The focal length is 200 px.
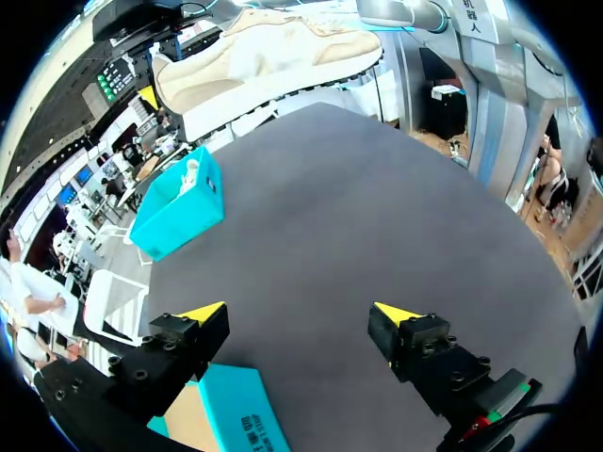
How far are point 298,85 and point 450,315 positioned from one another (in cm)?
37.4

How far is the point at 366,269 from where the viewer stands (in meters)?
0.33

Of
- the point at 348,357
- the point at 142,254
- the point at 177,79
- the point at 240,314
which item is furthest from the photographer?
the point at 142,254

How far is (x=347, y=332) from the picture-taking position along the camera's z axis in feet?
0.90

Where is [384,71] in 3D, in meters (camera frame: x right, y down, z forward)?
(1.103, -2.068, 1.782)

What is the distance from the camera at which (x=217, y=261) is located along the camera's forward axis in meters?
0.46

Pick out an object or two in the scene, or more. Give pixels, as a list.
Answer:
- lifted shoe (273, 52)

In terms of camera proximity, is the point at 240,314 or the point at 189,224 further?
the point at 189,224

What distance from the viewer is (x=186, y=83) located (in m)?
0.13

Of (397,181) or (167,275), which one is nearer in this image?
(397,181)

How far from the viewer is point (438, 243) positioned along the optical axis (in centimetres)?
30.6

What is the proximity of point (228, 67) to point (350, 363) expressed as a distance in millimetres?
391

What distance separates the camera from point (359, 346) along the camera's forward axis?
0.26 m

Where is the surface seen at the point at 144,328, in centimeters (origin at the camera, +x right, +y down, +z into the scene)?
(-91.5, 57.6, 80.3)

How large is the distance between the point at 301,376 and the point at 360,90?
2.47 metres

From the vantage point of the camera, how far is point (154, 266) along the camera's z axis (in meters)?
0.54

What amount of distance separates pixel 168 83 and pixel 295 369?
41.1 centimetres

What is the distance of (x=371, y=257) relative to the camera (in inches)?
13.38
